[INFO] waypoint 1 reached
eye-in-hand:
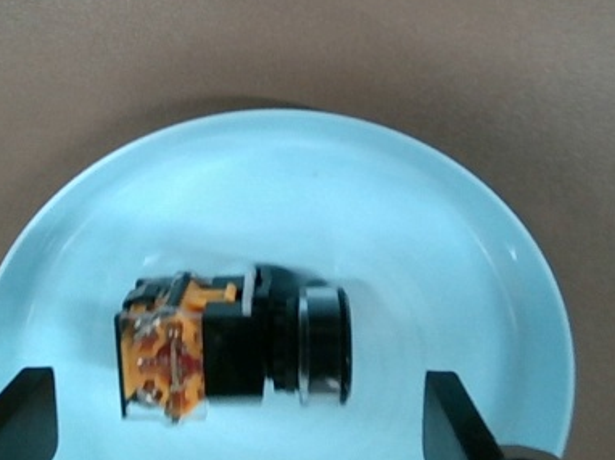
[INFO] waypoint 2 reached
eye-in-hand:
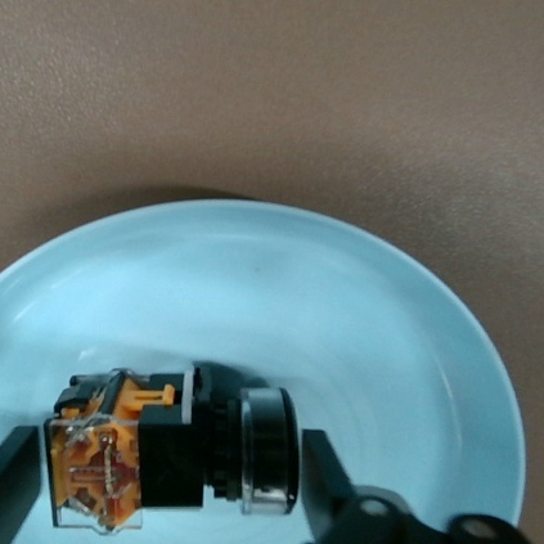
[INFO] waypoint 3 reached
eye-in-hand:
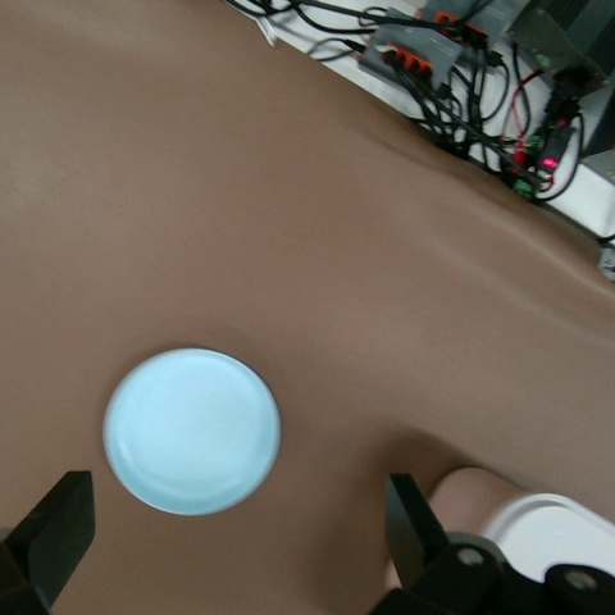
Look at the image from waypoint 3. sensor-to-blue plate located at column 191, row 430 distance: 557 mm
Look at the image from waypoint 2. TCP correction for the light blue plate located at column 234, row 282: 20 mm right; 61 mm up
